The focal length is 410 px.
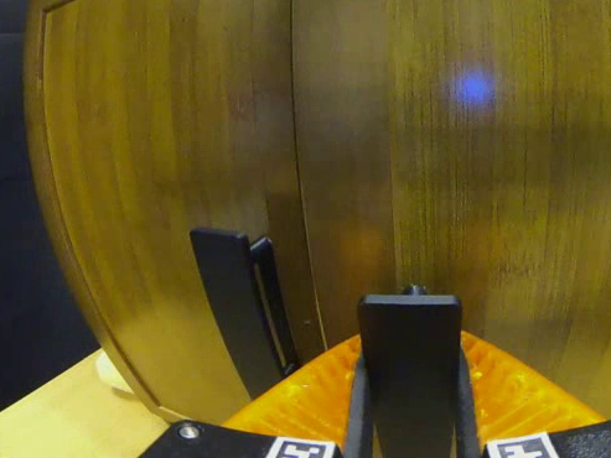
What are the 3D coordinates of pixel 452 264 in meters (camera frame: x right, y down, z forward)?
(0.060, 0.018, 0.156)

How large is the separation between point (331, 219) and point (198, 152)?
8.1cm

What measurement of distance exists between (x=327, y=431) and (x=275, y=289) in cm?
9.9

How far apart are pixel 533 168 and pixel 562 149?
14 mm

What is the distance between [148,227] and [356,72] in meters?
0.166

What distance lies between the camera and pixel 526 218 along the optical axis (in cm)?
13.5

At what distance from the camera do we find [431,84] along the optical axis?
0.128 metres

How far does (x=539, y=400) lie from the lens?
0.273 ft

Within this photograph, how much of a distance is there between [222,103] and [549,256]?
0.526ft

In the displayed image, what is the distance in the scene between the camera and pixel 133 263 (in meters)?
0.256

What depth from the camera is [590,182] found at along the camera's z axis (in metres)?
0.119

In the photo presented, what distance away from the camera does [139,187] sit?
0.219 meters

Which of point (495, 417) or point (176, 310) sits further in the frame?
point (176, 310)

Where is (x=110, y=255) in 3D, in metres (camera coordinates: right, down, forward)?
(-0.144, 0.028, 0.268)

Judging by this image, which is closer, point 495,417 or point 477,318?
point 495,417

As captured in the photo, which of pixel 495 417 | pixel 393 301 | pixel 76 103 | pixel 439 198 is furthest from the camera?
pixel 76 103

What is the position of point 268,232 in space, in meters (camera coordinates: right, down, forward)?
(-0.017, 0.002, 0.181)

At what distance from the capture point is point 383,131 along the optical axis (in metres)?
0.130

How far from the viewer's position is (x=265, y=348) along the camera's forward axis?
174 mm

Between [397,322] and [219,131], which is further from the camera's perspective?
[219,131]

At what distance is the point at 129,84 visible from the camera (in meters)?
0.192

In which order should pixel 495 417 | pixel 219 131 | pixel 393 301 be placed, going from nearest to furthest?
pixel 495 417
pixel 393 301
pixel 219 131

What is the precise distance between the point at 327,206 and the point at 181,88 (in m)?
0.100
